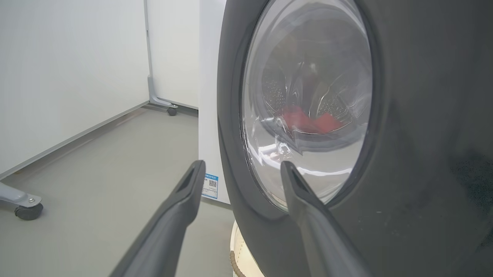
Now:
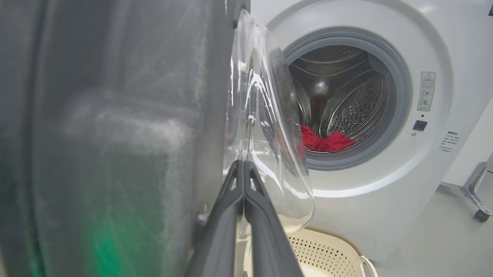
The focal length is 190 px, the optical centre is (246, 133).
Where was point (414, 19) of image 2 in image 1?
out of view
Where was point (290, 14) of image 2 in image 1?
out of view
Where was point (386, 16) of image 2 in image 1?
out of view
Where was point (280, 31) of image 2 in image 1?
out of view
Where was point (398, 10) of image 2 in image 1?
out of view
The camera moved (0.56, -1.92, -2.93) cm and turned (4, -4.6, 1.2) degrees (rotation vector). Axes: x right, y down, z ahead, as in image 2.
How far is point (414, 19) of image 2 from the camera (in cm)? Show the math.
In image 1: out of view, so can't triangulate
Depth: about 31.5 cm
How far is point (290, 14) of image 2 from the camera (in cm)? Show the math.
In image 1: out of view, so can't triangulate
Depth: about 38.2 cm
